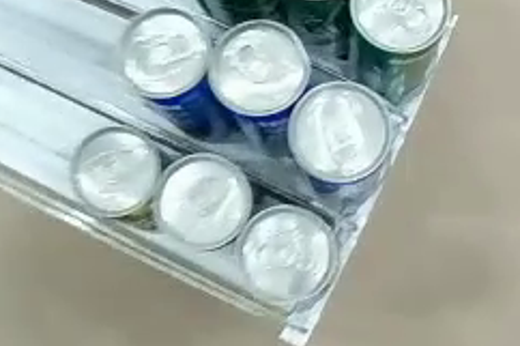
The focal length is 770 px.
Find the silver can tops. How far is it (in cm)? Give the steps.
Pixel: (258, 69)
Opposite edges: (209, 69), (310, 69)
Size in the image = 310 - 209 = 101 px
Actual size ≈ 5.2 cm
Depth = focal length × actual size / size in the image = 770 × 5.2 / 101 = 39.6 cm
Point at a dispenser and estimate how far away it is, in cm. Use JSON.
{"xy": [13, 26], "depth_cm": 58.2}
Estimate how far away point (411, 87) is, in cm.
46.4
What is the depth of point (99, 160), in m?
0.43
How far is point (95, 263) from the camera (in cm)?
55.4
